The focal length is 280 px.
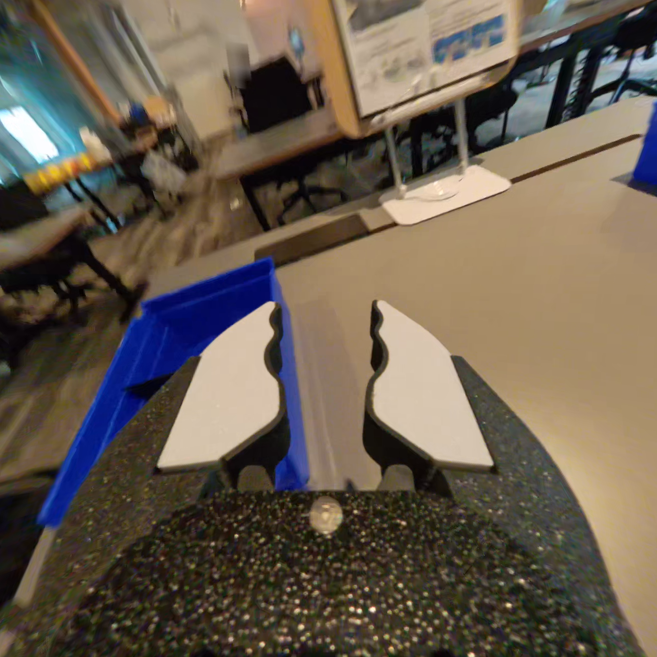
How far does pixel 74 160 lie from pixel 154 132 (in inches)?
44.06

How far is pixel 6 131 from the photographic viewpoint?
176.63 inches

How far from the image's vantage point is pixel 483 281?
1.293 feet

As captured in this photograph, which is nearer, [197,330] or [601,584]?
[601,584]

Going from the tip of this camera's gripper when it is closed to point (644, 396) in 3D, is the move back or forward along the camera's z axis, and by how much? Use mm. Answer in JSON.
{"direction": "forward", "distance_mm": 108}

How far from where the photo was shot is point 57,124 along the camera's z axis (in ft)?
15.691

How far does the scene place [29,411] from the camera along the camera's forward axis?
1.752 meters

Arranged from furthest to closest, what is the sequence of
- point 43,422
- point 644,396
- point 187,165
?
point 187,165, point 43,422, point 644,396

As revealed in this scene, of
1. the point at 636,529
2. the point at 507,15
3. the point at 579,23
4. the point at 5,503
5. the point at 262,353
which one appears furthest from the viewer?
the point at 579,23

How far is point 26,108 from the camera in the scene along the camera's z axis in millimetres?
4536

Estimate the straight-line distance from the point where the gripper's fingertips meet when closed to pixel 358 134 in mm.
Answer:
519

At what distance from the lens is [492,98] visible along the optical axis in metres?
1.850

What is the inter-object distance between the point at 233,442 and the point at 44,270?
257.4cm

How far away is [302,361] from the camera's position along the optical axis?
15.27 inches

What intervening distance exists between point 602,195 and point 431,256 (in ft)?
0.932

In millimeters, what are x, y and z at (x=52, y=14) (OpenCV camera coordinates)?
(-4314, -4914, 4314)

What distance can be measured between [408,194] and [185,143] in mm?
6012

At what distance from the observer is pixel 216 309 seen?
1.435 ft

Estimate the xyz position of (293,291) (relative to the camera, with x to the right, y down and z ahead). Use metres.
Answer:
(-0.063, -0.068, 0.501)

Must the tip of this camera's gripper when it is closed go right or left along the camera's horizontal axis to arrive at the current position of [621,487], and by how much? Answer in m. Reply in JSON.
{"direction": "right", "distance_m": 0.231}

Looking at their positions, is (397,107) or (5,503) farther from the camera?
(5,503)

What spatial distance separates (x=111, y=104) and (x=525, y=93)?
21.019 feet

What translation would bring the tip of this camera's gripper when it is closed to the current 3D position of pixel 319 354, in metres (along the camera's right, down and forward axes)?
(-0.013, 0.046, 0.244)

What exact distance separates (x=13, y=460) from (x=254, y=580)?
2.351 m

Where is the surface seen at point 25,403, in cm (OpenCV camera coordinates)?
(-199.9, 49.4, 182.0)

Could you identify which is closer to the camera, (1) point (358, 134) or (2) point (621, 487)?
(2) point (621, 487)

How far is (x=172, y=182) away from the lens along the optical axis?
3625mm
